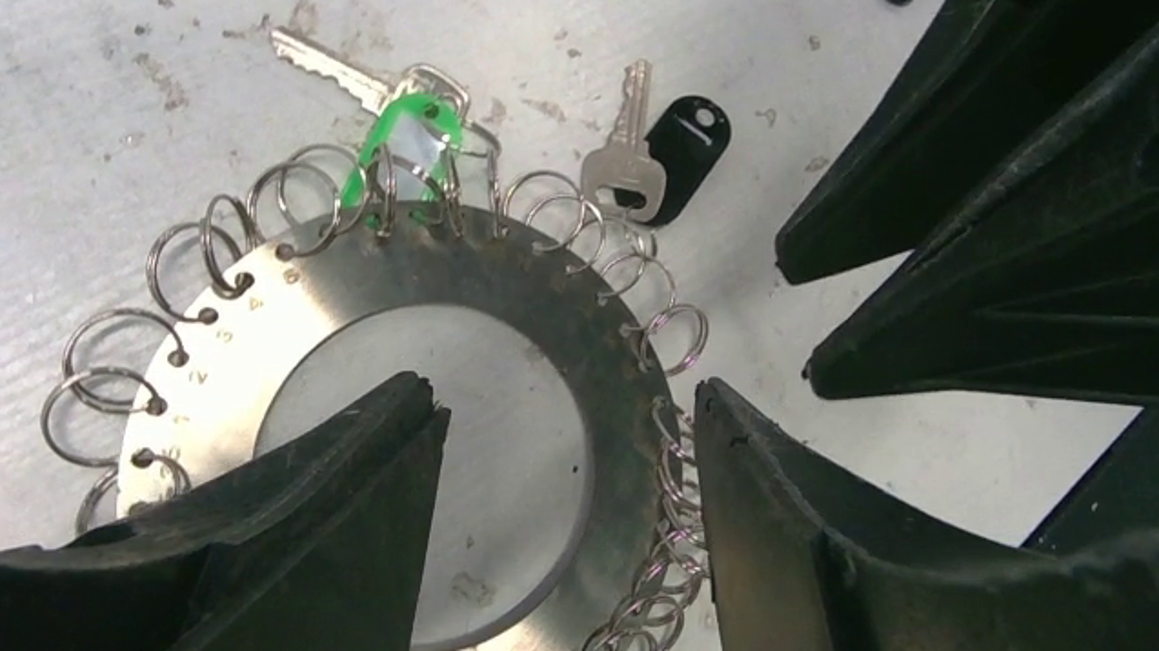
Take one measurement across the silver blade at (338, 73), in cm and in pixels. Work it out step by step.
Actual size: about 3.2 cm
Edge pixels: (272, 34), (386, 102)
Apparent size = sqrt((386 - 272)^2 + (102 - 34)^2) = 133 px
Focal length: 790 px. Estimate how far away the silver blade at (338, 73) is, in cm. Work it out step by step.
Distance from the camera = focal length * actual size / apparent size = 790 * 3.2 / 133 = 19.0 cm
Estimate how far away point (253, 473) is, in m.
0.09
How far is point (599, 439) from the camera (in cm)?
21.9
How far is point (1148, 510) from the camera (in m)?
0.31
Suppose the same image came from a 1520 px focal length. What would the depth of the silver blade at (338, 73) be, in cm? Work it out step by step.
Distance from the camera = focal length * actual size / apparent size = 1520 * 3.2 / 133 = 36.6 cm
